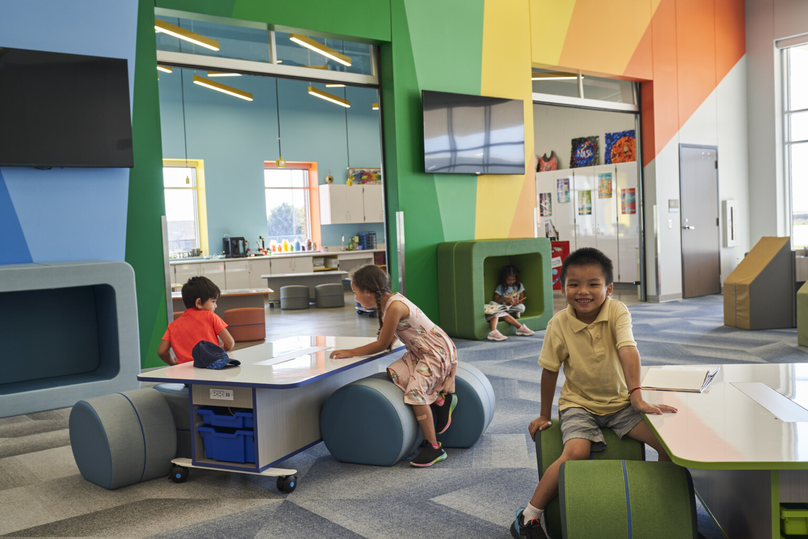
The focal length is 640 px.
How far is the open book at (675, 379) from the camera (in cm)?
226.4
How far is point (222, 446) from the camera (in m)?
2.770
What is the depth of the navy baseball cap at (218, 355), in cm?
290.8
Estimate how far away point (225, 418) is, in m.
2.732
